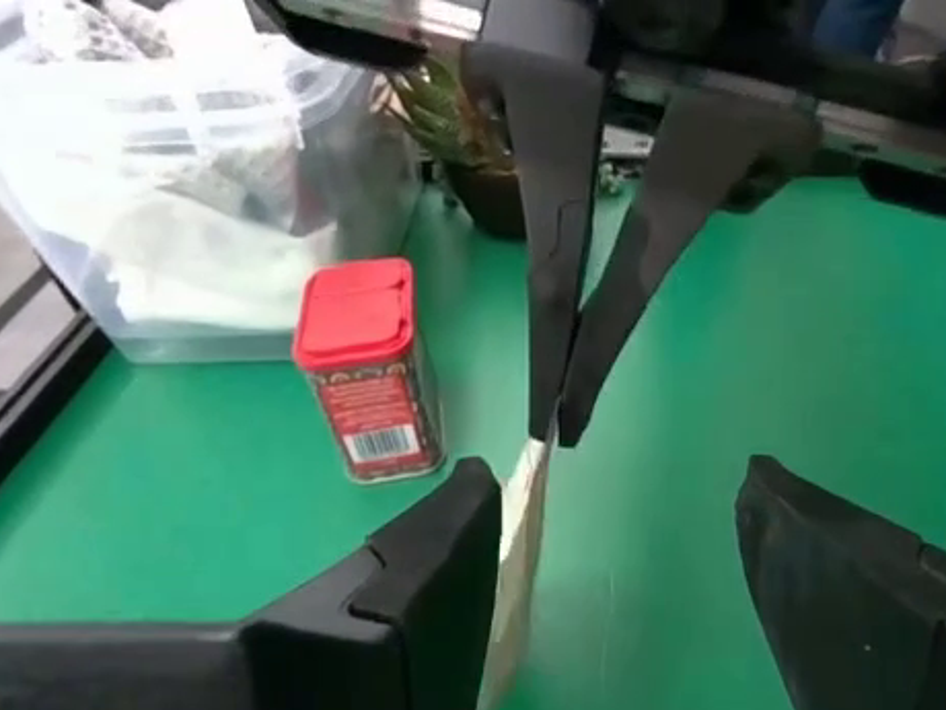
Prompt: The paprika tin located at column 358, row 352 on the left side of the tool?
Response: yes

Prompt: Project the fingertip-to-paprika tin located at column 358, row 352 vector onto the approach axis: how long is it? Use cm. Leave out the unit.
Response: 16.1

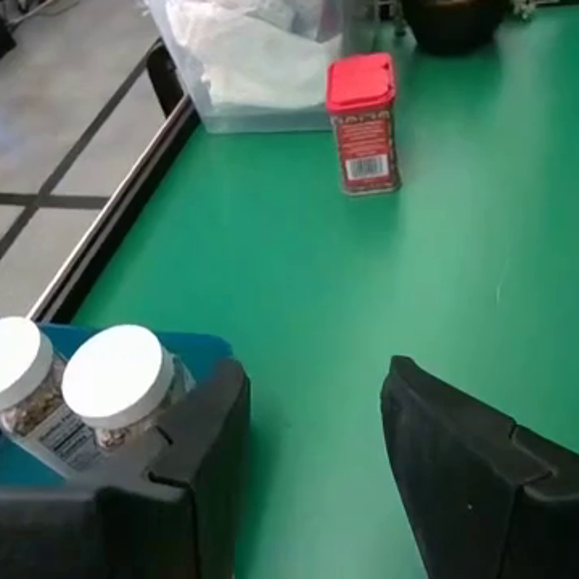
Prompt: The paprika tin located at column 362, row 79 on the left side of the tool?
Response: no

Prompt: Project the fingertip-to-white-lidded spice jar located at column 8, row 364 vector onto the approach axis: how long is it? Use cm. Leave out the unit.
Response: 11.8

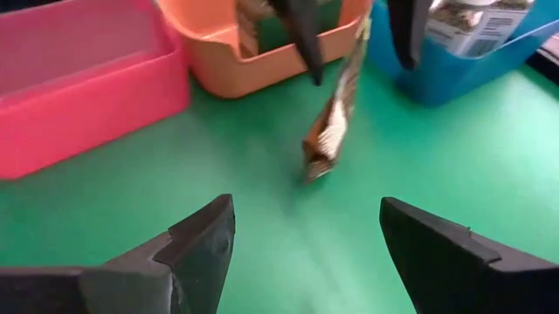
Prompt: The green-lidded jar located at column 263, row 35 on the left side of the tool?
Response: yes

Prompt: Project the fingertip-to-blue tray located at column 447, row 75 vector onto the approach axis: how long is it? Use cm. Leave out the unit.
Response: 17.0

